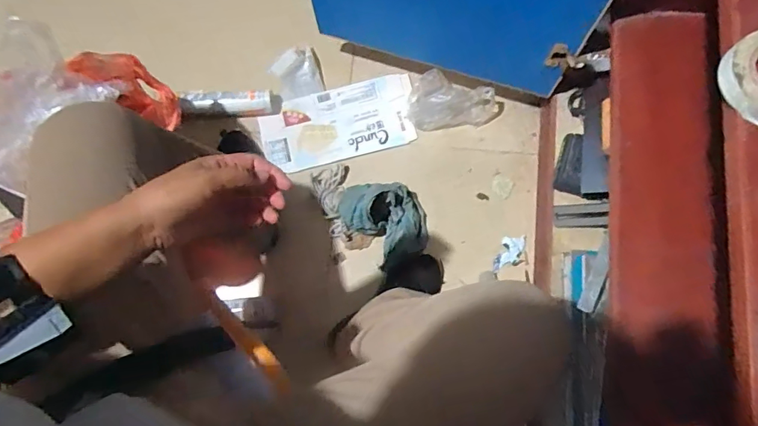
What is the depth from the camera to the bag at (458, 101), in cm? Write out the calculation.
Opposite edges: (408, 104), (502, 104)
True size across the view: about 19.4 cm
Size in the image = 502 - 408 = 94 px
Focal length: about 470 px
Depth = focal length * true size / size in the image = 470 * 19.4 / 94 = 97.0 cm
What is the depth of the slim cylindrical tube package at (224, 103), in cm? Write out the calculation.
Opposite edges: (179, 105), (282, 103)
True size across the view: about 21.8 cm
Size in the image = sqrt((282 - 179)^2 + (105 - 103)^2) = 103 px
Depth = focal length * true size / size in the image = 470 * 21.8 / 103 = 99.5 cm
